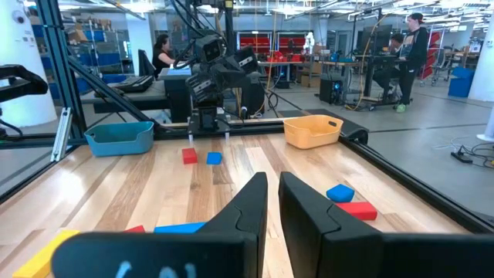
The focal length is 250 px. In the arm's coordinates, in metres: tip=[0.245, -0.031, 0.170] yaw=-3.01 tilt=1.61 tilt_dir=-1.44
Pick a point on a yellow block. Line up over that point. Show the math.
Yellow block: pixel (36, 266)
Where the gripper would land: below the picture
Offset right in the picture ≈ -0.260 m
Offset up in the picture ≈ 0.125 m
Picture right, in the arm's axes = (cos(yaw), sin(yaw)) = (cos(-3.01), sin(-3.01)) = (-0.991, -0.131)
Picture up, in the arm's axes = (-sin(yaw), cos(yaw)) = (0.131, -0.991)
Move = offset right * picture right + offset up * picture up = -0.260 * (-0.991, -0.131) + 0.125 * (0.131, -0.991) = (0.274, -0.090) m
Goal = tip + move = (0.245, -0.031) + (0.274, -0.090) = (0.519, -0.121) m
Length of the move = sqrt(0.274^2 + (-0.090)^2) = 0.288 m
Lined up before moving (within 0.02 m)? 0.288 >= 0.02, so no
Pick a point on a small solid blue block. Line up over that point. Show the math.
Small solid blue block: pixel (340, 193)
Where the gripper would land: below the picture
Offset right in the picture ≈ 0.136 m
Offset up in the picture ≈ 0.274 m
Picture right, in the arm's axes = (cos(yaw), sin(yaw)) = (cos(-3.01), sin(-3.01)) = (-0.991, -0.131)
Picture up, in the arm's axes = (-sin(yaw), cos(yaw)) = (0.131, -0.991)
Move = offset right * picture right + offset up * picture up = 0.136 * (-0.991, -0.131) + 0.274 * (0.131, -0.991) = (-0.099, -0.289) m
Goal = tip + move = (0.245, -0.031) + (-0.099, -0.289) = (0.146, -0.320) m
Length of the move = sqrt((-0.099)^2 + (-0.289)^2) = 0.305 m
Lined up before moving (within 0.02 m)? 0.305 >= 0.02, so no
